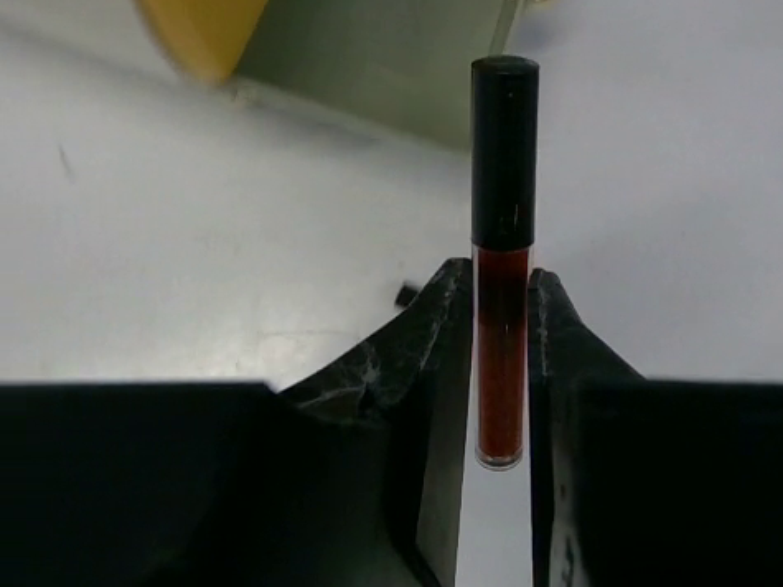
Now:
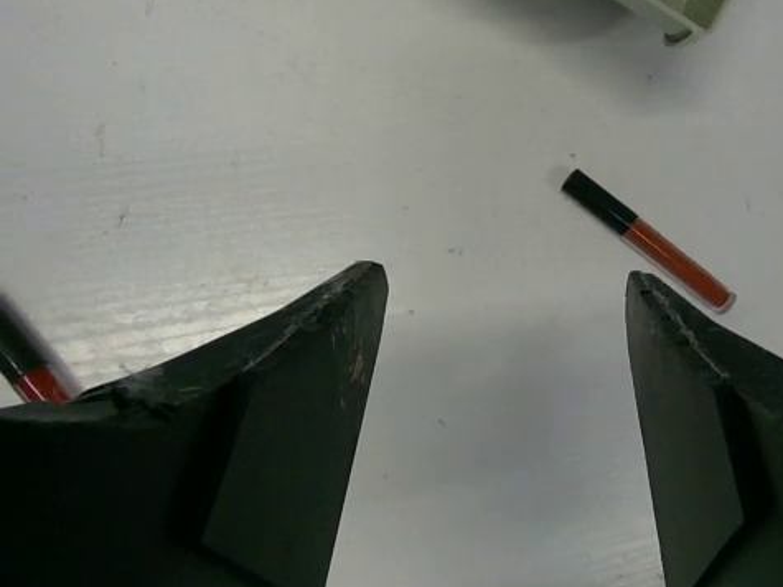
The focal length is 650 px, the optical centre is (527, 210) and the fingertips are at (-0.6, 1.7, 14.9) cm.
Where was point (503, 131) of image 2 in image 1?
[324, 259]
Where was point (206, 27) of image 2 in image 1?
out of view
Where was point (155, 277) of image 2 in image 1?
out of view
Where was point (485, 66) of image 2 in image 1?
[292, 197]
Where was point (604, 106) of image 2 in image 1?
[423, 205]
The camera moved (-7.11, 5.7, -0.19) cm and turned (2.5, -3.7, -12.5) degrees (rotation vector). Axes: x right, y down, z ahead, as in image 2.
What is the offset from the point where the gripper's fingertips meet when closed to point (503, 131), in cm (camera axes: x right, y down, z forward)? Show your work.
In image 1: (324, 259)
Lens distortion: small
Without the rotation = (324, 259) rotated by (-2.5, 3.7, 12.5) degrees = (360, 246)
Disparity in x = 360 - 503 = -143 px
Pixels from centre = 360 - 527 = -167 px
Depth = (focal length * move right - pixels from centre * move ahead) / disparity = (650 * (-7.11) - (-167) * (-0.19)) / (-143) = (-4621.5 - 31.73) / (-143) = -4653.23 / (-143) = 32.5 cm
Right of the camera = (x - centre x) * depth / focal length = (503 - 527) * 32.5 / 650 = -1.2 cm
Down from the camera = (y - centre y) * depth / focal length = (131 - 210) * 32.5 / 650 = -4.0 cm
Offset = (right, down, depth) - fingertips = (-1.2, -4.0, 32.5) - (-0.6, 1.7, 14.9) = (-0.6, -5.7, 17.6) cm
Between the fingers? no
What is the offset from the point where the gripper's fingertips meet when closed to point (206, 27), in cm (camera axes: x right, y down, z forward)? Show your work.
In image 1: out of view, so can't triangulate
Depth: about 29.7 cm
Right of the camera: about -14.8 cm
Down from the camera: about -8.5 cm
Offset = (right, down, depth) - fingertips = (-14.8, -8.5, 29.7) - (-0.6, 1.7, 14.9) = (-14.2, -10.2, 14.8) cm
Between the fingers? no
